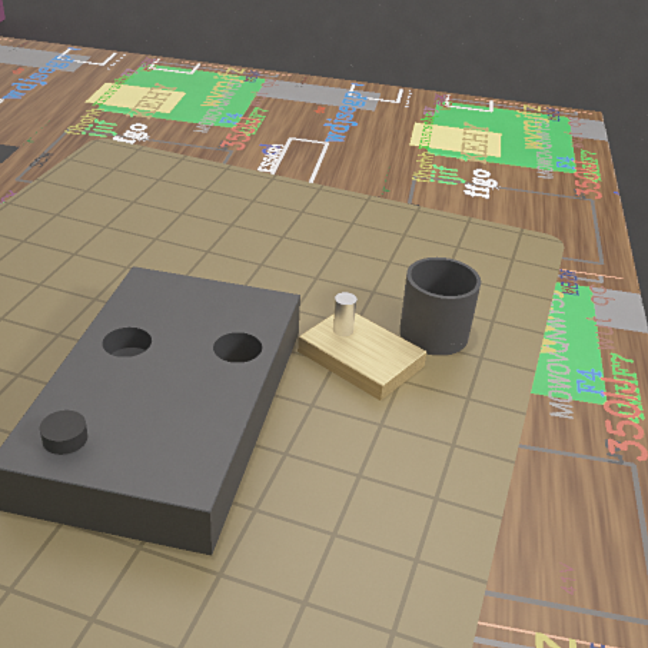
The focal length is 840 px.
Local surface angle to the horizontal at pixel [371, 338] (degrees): 0
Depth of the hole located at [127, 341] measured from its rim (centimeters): 1.5
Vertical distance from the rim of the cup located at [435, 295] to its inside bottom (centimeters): 4.1
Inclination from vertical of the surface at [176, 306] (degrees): 90
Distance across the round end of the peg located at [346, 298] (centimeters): 1.3
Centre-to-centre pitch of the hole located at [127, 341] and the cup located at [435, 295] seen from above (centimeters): 19.2
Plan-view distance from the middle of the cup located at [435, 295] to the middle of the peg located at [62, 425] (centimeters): 24.1
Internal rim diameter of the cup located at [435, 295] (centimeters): 4.0
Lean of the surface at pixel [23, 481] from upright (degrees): 1
